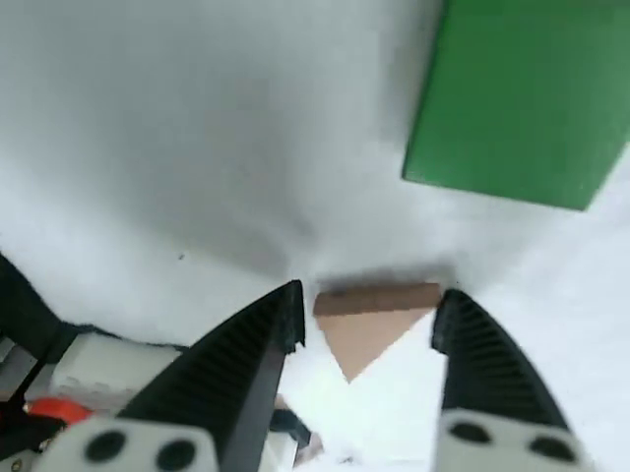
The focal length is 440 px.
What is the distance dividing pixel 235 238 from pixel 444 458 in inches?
2.97

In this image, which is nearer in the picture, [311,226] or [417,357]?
[311,226]

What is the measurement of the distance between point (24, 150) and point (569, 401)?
0.17 metres

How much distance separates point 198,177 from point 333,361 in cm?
8.8

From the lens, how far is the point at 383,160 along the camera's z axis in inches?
3.78

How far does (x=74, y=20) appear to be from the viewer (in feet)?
0.29

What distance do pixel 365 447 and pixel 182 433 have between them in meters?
0.16

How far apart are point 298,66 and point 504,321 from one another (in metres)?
0.08

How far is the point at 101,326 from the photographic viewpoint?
0.17m

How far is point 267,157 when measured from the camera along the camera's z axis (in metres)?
0.10

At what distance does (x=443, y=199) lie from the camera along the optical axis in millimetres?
98

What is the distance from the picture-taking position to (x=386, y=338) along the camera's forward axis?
12.4cm

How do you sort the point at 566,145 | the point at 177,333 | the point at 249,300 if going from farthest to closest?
the point at 177,333 → the point at 249,300 → the point at 566,145

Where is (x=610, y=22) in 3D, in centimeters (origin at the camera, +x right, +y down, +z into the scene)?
(4.3, -3.2, 6.6)

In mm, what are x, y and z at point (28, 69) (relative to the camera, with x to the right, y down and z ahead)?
(-66, -37, 99)

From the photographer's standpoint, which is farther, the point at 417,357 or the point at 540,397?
the point at 417,357

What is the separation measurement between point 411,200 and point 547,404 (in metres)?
0.05

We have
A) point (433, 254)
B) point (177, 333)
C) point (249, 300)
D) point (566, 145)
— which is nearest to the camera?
point (566, 145)

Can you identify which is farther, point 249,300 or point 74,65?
point 249,300

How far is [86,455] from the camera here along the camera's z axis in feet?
0.22

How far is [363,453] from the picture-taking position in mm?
211

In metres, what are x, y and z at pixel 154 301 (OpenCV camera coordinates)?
(-0.058, 0.022, 0.150)

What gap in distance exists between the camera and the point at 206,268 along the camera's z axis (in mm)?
132
